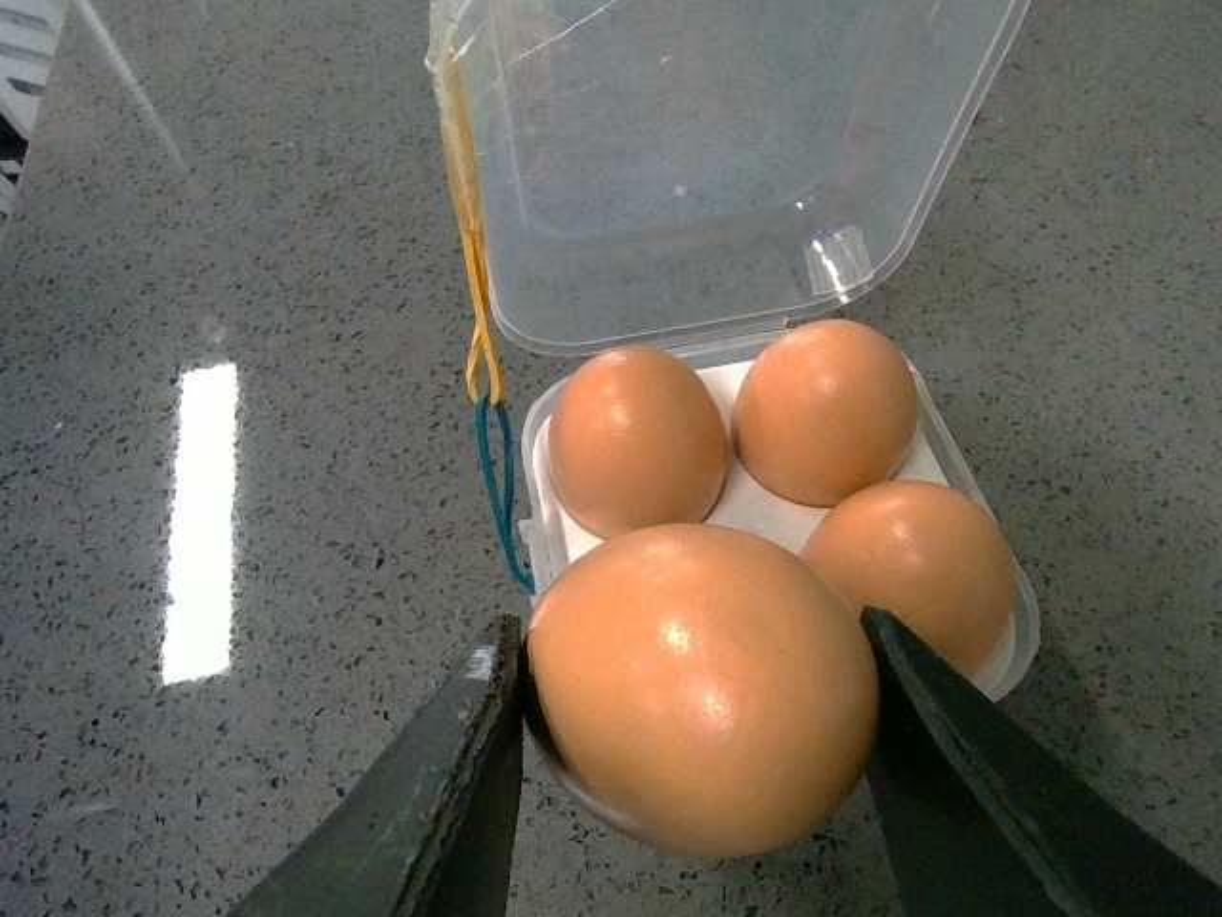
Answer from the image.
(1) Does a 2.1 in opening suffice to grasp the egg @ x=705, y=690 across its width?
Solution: yes
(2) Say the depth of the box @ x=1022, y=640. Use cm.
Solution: Close to 15.0 cm.
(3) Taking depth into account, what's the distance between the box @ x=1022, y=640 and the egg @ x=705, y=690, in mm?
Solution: The distance is about 100 mm.
